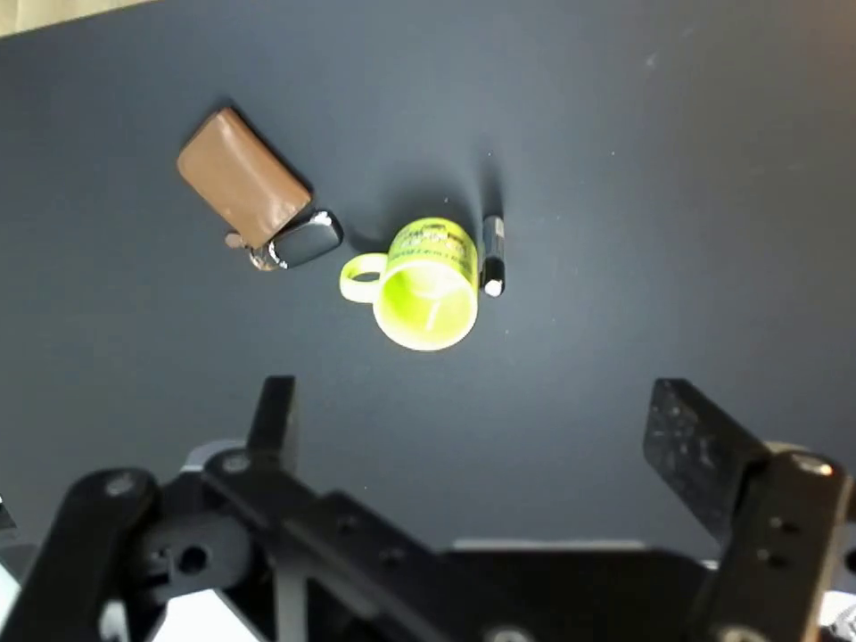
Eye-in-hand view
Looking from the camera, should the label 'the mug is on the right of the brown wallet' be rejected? No.
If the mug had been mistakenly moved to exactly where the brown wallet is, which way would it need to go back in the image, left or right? Right.
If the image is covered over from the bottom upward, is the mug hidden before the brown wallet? Yes.
